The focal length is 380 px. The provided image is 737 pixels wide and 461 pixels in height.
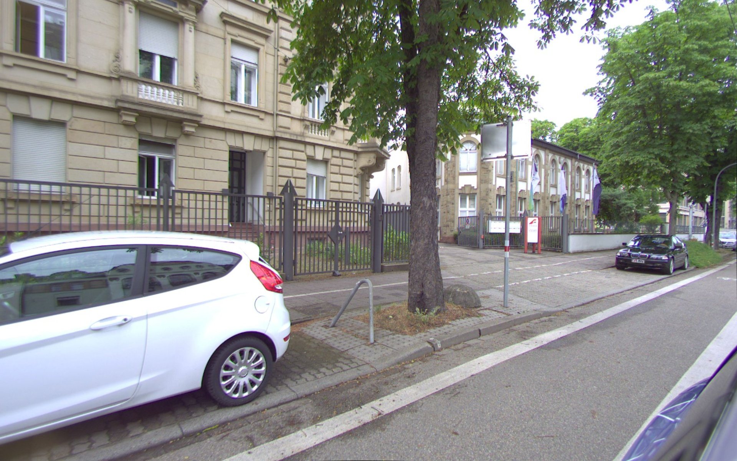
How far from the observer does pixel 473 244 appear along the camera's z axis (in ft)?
74.0

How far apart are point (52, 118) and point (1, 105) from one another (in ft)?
3.51

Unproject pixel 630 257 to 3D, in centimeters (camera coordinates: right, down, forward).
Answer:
(990, 114, 1410)

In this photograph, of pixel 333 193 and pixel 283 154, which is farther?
pixel 333 193

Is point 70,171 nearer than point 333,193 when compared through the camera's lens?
Yes

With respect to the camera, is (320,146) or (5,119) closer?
(5,119)

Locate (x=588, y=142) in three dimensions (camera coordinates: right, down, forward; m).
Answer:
(26.98, -9.66, 45.68)

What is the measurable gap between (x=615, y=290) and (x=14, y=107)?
649 inches

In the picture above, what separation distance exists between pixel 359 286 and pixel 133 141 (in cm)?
890

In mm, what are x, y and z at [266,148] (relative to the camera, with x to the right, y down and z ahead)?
(-3831, -2958, 15112)

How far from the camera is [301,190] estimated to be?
1596 cm

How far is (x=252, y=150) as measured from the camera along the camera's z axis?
1487 cm

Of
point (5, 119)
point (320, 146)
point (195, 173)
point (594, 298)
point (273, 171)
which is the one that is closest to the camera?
point (594, 298)

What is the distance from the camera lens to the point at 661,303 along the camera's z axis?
786 centimetres

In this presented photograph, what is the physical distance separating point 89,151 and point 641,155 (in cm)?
2104

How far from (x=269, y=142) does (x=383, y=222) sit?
6.69 m

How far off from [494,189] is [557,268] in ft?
44.0

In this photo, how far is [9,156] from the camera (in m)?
10.3

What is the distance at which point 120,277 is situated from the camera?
3.09 m

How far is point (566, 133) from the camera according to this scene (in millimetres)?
46952

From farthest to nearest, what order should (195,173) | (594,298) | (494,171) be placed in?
(494,171) > (195,173) > (594,298)

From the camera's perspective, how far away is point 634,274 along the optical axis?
12882 millimetres

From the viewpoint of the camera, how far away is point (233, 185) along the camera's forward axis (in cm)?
1641
